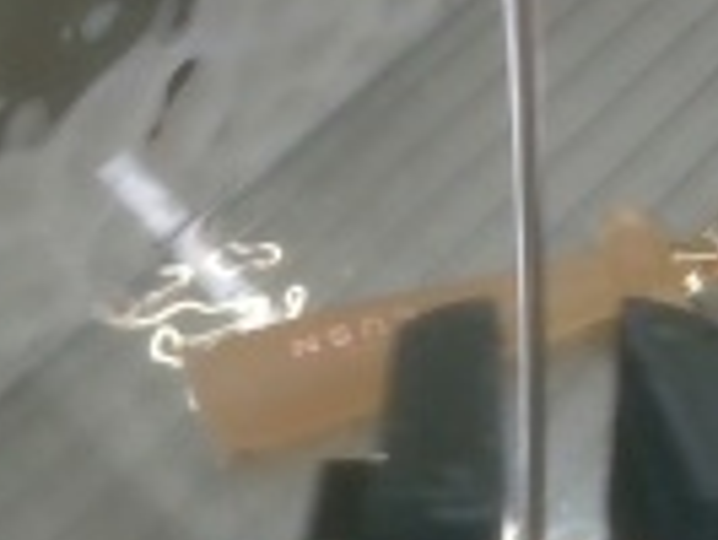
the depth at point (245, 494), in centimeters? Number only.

19

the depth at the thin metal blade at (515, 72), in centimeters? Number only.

22

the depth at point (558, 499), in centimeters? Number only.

18

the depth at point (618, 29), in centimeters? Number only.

23

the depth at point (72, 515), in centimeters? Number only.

19

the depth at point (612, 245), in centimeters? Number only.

19

